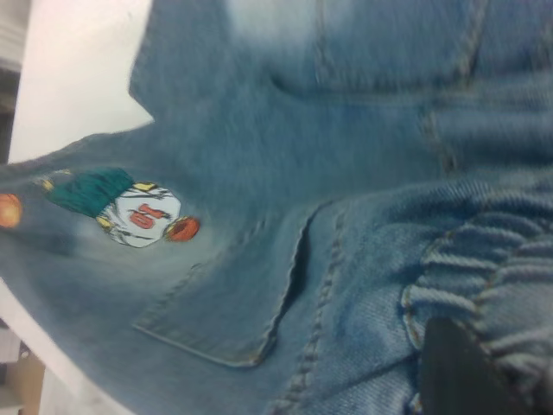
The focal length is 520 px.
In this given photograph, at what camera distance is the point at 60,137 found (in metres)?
0.671

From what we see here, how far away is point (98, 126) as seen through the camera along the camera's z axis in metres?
0.591

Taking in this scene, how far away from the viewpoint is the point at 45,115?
0.719 metres

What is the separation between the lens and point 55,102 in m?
0.694

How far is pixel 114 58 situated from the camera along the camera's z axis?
1.879ft

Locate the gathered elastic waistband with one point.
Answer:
(483, 285)

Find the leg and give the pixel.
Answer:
(104, 233)

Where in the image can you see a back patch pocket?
(233, 303)

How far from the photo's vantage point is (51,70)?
2.344ft

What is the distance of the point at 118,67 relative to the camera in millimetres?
564
